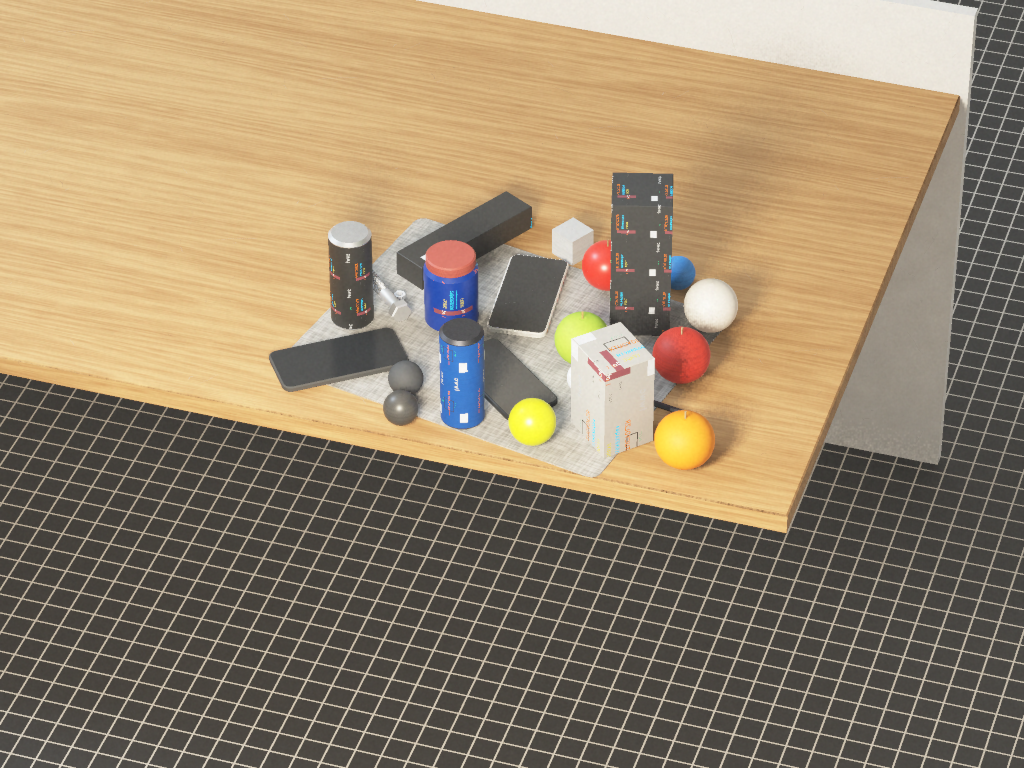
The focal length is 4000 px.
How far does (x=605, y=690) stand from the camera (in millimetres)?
5357

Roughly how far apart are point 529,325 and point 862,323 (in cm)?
41.2

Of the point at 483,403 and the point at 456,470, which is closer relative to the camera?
the point at 483,403

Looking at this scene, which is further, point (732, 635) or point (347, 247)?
point (732, 635)

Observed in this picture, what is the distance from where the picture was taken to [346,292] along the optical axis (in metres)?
4.89

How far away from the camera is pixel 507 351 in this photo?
4884 mm

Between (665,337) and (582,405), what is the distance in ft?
0.50

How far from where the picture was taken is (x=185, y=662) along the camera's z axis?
5403 mm

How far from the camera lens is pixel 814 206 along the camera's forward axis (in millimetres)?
5134

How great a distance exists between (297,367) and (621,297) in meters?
0.40

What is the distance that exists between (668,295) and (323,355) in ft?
1.40

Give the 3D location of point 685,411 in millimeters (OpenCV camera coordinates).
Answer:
(203, 32, 4687)

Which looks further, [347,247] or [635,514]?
[635,514]

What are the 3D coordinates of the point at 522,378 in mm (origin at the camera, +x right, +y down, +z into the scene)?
(13, -7, 4842)

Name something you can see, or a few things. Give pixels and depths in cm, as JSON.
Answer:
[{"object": "ball", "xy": [710, 305], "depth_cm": 488.0}, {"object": "bolt", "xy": [391, 300], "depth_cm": 494.6}]

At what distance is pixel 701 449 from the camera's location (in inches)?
184.46

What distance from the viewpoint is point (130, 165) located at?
17.091 ft

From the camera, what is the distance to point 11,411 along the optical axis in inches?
229.34
